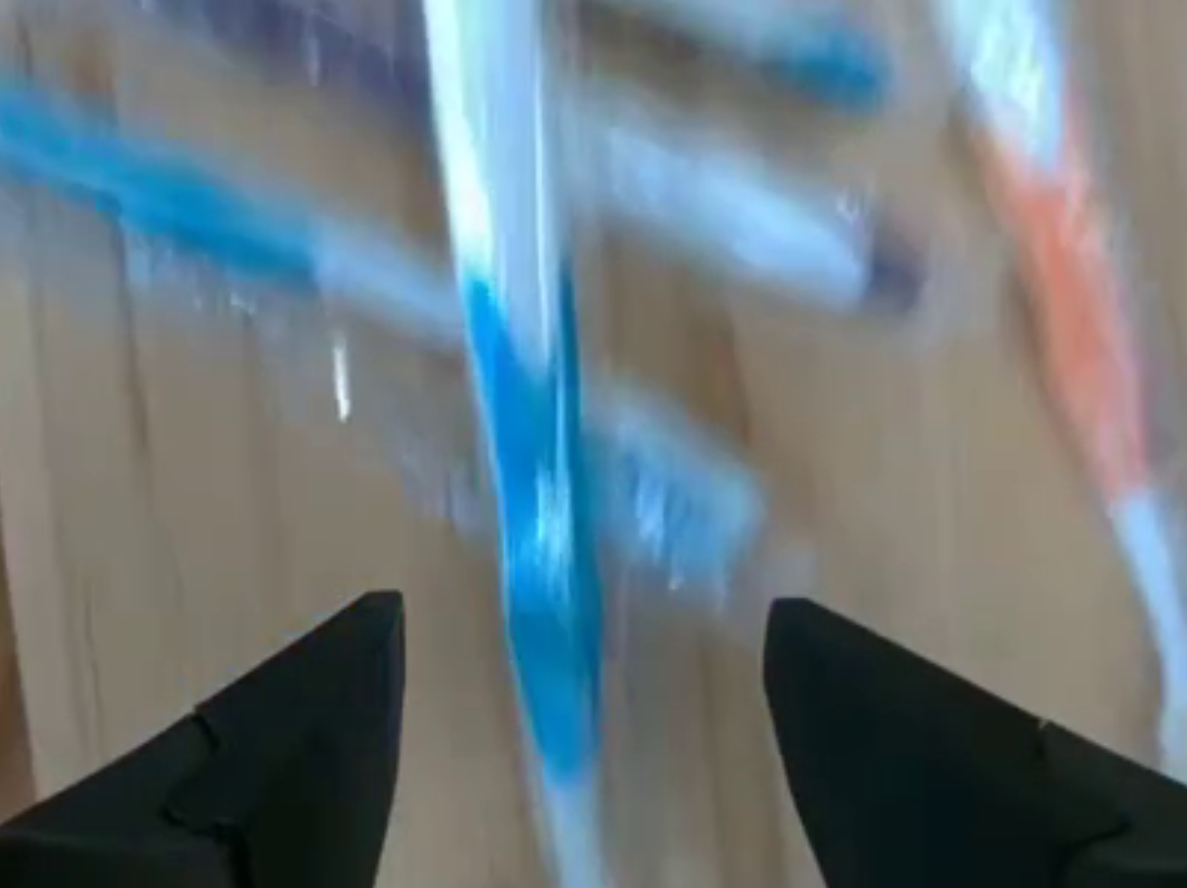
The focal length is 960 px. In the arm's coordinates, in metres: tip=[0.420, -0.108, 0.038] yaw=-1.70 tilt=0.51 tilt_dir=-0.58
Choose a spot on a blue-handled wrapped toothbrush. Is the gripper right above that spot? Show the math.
Blue-handled wrapped toothbrush: pixel (519, 513)
Going straight down, the gripper lands at: (555, 650)
Gap right in the image: about -0.007 m
Gap up in the image: about 0.017 m
Image right, in the arm's axes = (cos(yaw), sin(yaw)) = (cos(-1.70), sin(-1.70)) = (-0.129, -0.992)
Image up, in the arm's axes = (-sin(yaw), cos(yaw)) = (0.992, -0.129)
Move = gap right * image right + gap up * image up = -0.007 * (-0.129, -0.992) + 0.017 * (0.992, -0.129) = (0.018, 0.005) m
Goal = tip + move = (0.420, -0.108) + (0.018, 0.005) = (0.438, -0.103) m
Distance to move = sqrt(0.018^2 + 0.005^2) = 0.019 m
Lined up (within 0.02 m)? 0.019 < 0.02, so yes
